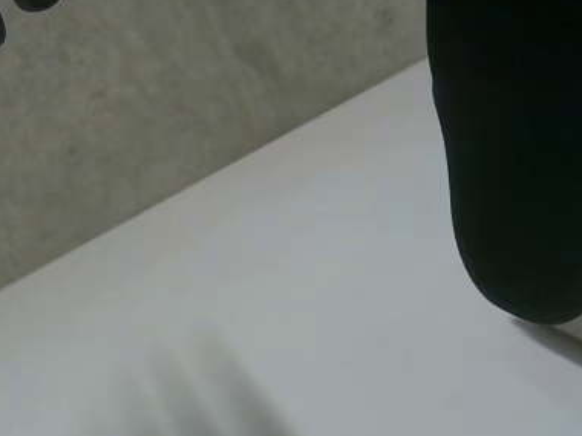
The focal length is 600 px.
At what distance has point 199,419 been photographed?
0.309 meters

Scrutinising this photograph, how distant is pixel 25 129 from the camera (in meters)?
0.609

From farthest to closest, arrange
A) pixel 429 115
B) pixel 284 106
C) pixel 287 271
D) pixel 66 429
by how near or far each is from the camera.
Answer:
pixel 284 106 > pixel 429 115 > pixel 287 271 > pixel 66 429

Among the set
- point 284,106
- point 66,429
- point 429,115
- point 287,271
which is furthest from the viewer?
point 284,106

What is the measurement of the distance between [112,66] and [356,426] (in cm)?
49.8

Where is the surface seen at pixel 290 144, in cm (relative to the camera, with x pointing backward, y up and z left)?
(-69.1, 8.4, 0.2)

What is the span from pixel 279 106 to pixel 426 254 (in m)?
0.403

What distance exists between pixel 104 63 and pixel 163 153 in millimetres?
120

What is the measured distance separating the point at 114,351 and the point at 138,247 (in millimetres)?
187

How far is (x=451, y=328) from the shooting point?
0.304 metres

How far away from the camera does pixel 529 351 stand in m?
0.273

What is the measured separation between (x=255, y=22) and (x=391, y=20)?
18.6 centimetres

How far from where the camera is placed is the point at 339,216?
463 millimetres

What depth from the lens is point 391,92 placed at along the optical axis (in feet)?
2.344

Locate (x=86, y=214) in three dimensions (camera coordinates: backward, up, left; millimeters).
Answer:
(-657, 3, 230)

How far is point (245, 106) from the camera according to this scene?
0.711m

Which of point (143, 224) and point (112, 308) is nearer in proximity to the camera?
point (112, 308)

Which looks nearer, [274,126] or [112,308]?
[112,308]

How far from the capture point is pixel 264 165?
65.7cm

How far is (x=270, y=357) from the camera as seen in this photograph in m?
0.336

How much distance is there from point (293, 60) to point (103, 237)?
30.8 cm

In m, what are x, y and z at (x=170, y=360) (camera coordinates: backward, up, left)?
(-0.371, -0.089, 0.075)
